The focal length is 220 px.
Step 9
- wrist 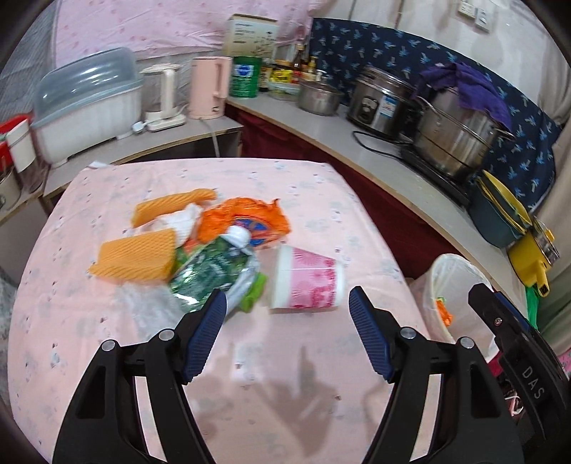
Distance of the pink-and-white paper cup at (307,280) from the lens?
9.5in.
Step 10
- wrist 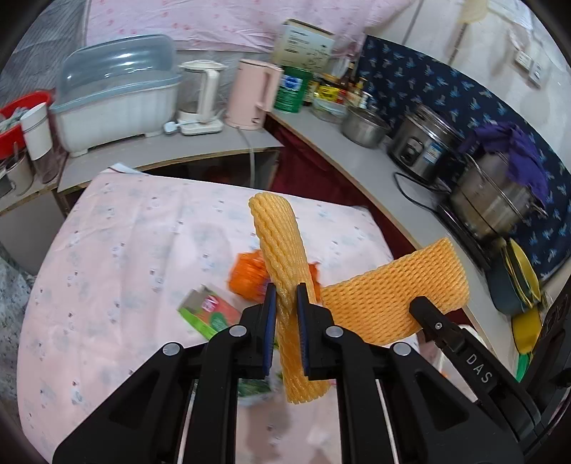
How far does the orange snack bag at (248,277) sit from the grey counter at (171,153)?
16.7in.
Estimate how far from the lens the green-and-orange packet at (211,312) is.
9.6in.
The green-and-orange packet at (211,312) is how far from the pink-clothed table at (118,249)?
7.5in.
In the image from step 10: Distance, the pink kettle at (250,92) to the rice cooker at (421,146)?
23.8in.
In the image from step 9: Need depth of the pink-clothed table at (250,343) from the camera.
8.5in.
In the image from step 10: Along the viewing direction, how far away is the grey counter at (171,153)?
19.7in.
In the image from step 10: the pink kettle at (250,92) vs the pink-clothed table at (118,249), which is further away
The pink kettle.
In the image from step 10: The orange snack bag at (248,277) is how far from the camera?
11.6in.
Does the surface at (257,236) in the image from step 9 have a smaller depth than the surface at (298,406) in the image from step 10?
No.
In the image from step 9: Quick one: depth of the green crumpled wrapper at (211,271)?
9.0in.
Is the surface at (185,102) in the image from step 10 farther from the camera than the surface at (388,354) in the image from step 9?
Yes.
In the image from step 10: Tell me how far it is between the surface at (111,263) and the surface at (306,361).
13.1in.
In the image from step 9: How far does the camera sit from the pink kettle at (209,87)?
24.0in.
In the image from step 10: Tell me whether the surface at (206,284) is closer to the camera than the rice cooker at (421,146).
Yes.
